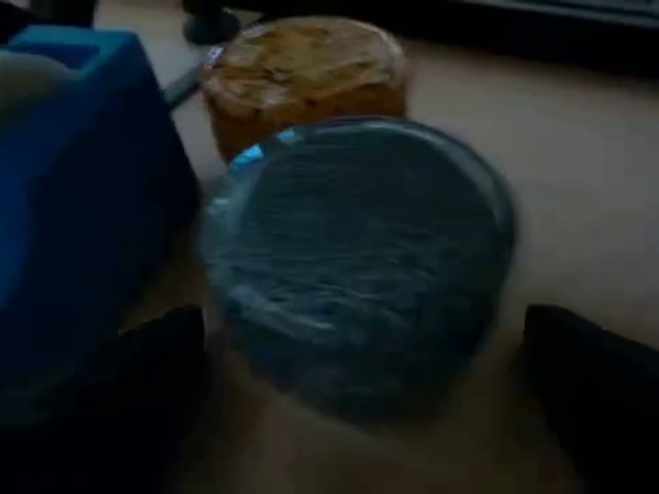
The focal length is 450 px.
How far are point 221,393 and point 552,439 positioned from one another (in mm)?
77

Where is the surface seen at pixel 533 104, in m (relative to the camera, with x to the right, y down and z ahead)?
(0.081, -0.057, 0.179)

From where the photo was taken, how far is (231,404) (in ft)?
0.35

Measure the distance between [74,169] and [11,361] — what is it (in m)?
0.04

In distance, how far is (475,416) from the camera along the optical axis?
0.336ft

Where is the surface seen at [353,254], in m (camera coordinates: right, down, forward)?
(0.004, 0.001, 0.077)

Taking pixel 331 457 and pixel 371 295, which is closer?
pixel 371 295

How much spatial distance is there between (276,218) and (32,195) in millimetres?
52

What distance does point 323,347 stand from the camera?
6.9cm

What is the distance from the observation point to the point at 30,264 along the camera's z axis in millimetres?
91

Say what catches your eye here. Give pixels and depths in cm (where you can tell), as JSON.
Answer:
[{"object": "orange-topped tin", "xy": [305, 72], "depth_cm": 12.2}, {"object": "round clear-lidded jar", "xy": [356, 261]}, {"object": "blue tape dispenser", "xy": [7, 206], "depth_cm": 8.6}]

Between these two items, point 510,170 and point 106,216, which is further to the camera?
point 510,170

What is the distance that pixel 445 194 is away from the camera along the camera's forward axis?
82mm

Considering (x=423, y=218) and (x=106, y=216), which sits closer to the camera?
(x=423, y=218)

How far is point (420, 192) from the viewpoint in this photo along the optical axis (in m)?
0.08

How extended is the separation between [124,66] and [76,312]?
0.200 ft

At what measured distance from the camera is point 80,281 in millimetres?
105

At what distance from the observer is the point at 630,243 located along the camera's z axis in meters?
0.13
